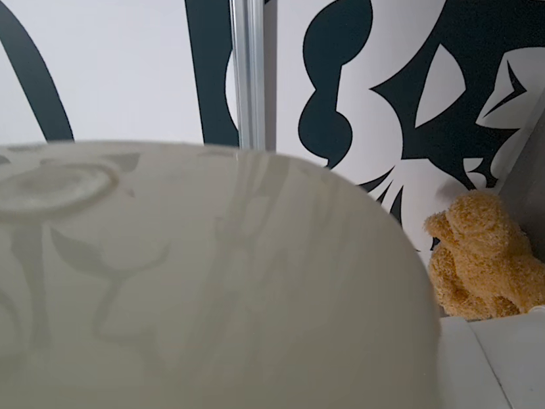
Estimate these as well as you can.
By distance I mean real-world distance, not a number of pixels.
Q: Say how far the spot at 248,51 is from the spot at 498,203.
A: Roughly 13.5 inches.
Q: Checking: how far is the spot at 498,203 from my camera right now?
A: Approximately 20.8 inches.
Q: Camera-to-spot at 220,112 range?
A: Somewhere near 22.4 inches.
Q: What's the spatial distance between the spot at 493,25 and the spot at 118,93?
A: Roughly 17.4 inches.
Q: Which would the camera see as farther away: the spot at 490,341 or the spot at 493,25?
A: My answer is the spot at 493,25.
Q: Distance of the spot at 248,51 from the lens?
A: Somewhere near 19.8 inches.
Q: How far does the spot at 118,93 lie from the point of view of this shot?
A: Maybe 21.2 inches.
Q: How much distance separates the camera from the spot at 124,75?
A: Close to 20.6 inches.
